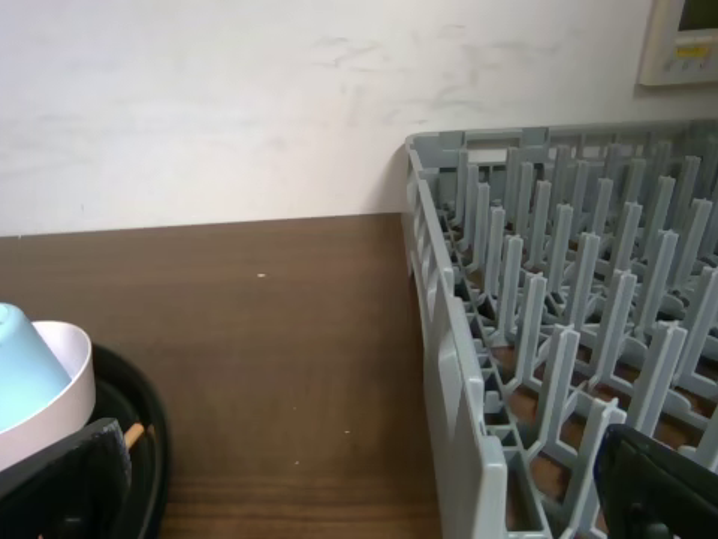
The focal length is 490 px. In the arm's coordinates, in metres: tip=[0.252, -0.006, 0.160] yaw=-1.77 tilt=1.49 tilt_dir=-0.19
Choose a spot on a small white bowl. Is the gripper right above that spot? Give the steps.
Small white bowl: pixel (27, 437)
Going straight down, the gripper lands: below the image
Offset right in the image ≈ -0.207 m
Offset up in the image ≈ 0.135 m
Image right, in the arm's axes = (cos(yaw), sin(yaw)) = (cos(-1.77), sin(-1.77)) = (-0.198, -0.980)
Image up, in the arm's axes = (-sin(yaw), cos(yaw)) = (0.980, -0.198)
Move = offset right × image right + offset up × image up = -0.207 × (-0.198, -0.980) + 0.135 × (0.980, -0.198) = (0.173, 0.176) m
Goal = tip + move = (0.252, -0.006) + (0.173, 0.176) = (0.425, 0.170) m
Length of the move = √(0.173² + 0.176²) = 0.247 m
Lined up (within 0.02 m)? 0.247 ≥ 0.02, so no
